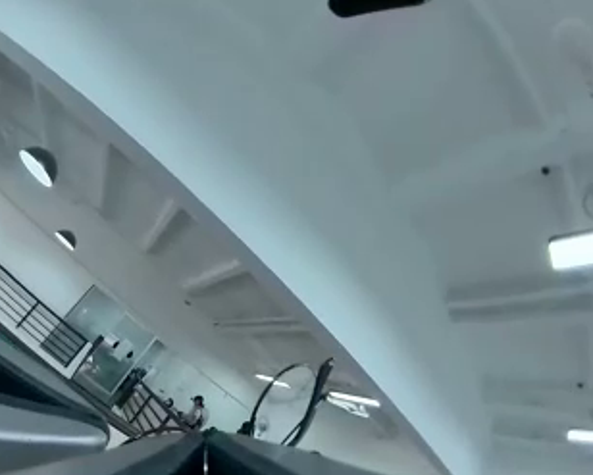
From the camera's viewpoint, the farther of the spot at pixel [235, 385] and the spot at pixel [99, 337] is the spot at pixel [235, 385].
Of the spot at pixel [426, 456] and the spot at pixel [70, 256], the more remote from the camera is the spot at pixel [70, 256].
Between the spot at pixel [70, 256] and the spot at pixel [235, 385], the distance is 5.69 m.
